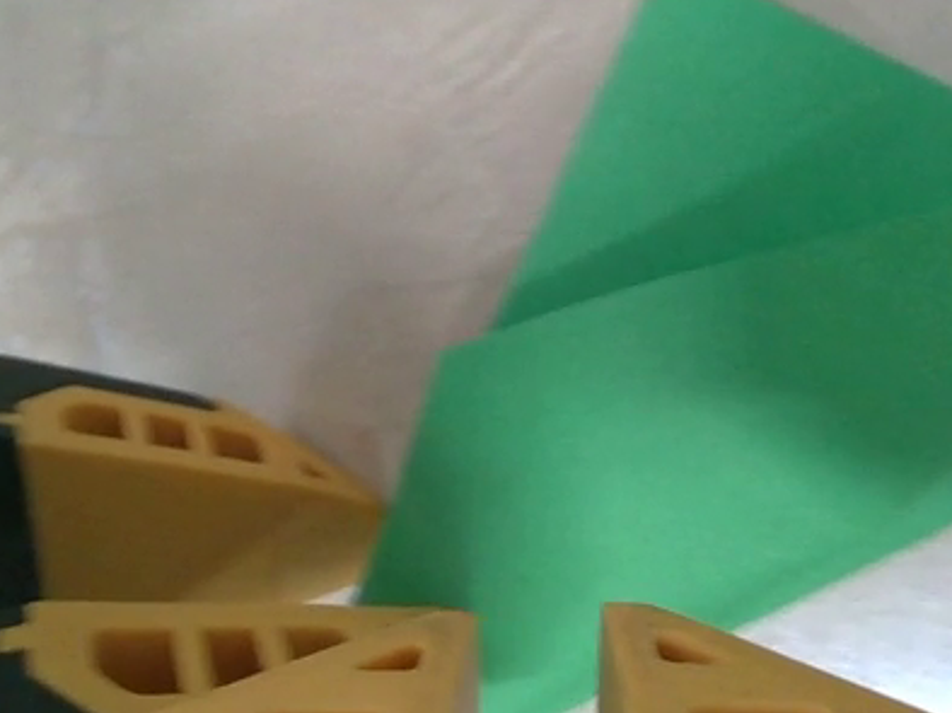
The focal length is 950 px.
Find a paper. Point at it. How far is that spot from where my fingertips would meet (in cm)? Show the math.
Where the fingertips would meet: pixel (542, 649), depth ≈ 9.4 cm
Paper: pixel (711, 419), depth ≈ 11.7 cm
Forward = object depth − fingertip depth = 11.7 − 9.4 = 2.3 cm
Right of the fingertips ≈ 2.1 cm
Down from the fingertips ≈ -2.0 cm
Distance = √(forward² + right² + down²) = √(2.3² + 2.1² + (-2.0)²) = 3.7 cm
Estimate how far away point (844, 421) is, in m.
0.109
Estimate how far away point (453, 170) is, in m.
0.147
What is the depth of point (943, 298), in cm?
10.0
